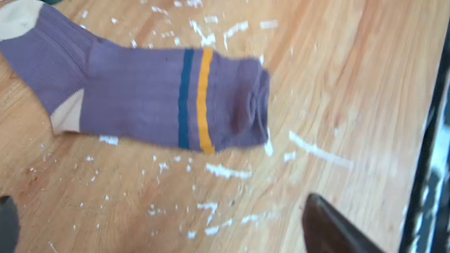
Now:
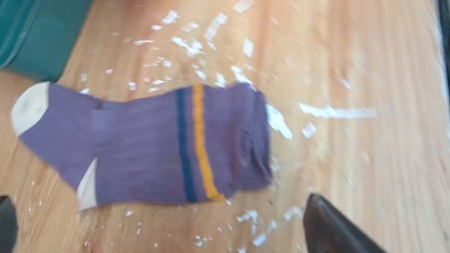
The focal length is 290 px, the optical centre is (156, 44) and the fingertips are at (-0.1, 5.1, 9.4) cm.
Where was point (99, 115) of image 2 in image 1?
[98, 49]
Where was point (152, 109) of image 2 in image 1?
[157, 59]
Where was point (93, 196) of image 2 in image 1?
[77, 121]
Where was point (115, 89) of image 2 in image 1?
[116, 40]
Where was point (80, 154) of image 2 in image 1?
[64, 80]
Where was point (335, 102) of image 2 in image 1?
[320, 142]
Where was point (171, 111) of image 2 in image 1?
[177, 65]
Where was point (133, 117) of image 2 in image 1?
[135, 61]
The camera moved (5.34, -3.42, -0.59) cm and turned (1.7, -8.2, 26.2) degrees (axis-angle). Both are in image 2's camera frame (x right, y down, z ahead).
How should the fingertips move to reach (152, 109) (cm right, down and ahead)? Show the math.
Match in image 1: (157, 59)
Lens distortion: small
Corrected for the turn = (157, 59) rotated by (-1.7, 8.2, -26.2) degrees = (206, 56)
Shift in x = 206 - 152 = 54 px
Pixels from centre = 206 - 156 = 50 px
Depth = (focal length × move right - pixels from centre × move ahead) / shift = (290 × 5.34 - 50 × (-0.59)) / 54 = (1548.6 - (-29.5)) / 54 = 1578.1 / 54 = 29.2 cm
Right of the camera ≈ -0.4 cm
Down from the camera ≈ 6.1 cm
From the fingertips = (right, down, depth) - fingertips = (-0.4, 6.1, 29.2) - (-0.1, 5.1, 9.4) = (-0.3, 1.0, 19.8) cm
Between the fingers? no
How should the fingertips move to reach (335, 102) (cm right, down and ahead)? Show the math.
Match in image 1: (320, 142)
Lens distortion: small
Corrected for the turn = (320, 142) rotated by (-1.7, 8.2, -26.2) degrees = (413, 60)
Shift in x = 413 - 335 = 78 px
Pixels from centre = 413 - 156 = 257 px
Depth = (focal length × move right - pixels from centre × move ahead) / shift = (290 × 5.34 - 257 × (-0.59)) / 78 = (1548.6 - (-151.63)) / 78 = 1700.23 / 78 = 21.8 cm
Right of the camera ≈ 13.4 cm
Down from the camera ≈ 4.1 cm
From the fingertips = (right, down, depth) - fingertips = (13.4, 4.1, 21.8) - (-0.1, 5.1, 9.4) = (13.5, -1.0, 12.4) cm
Between the fingers? no
